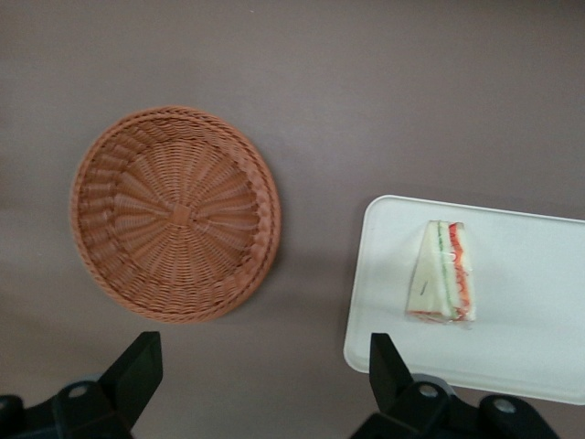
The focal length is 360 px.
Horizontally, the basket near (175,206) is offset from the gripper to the left.
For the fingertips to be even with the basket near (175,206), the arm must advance 35.7 cm.
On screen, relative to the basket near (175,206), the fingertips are lower.
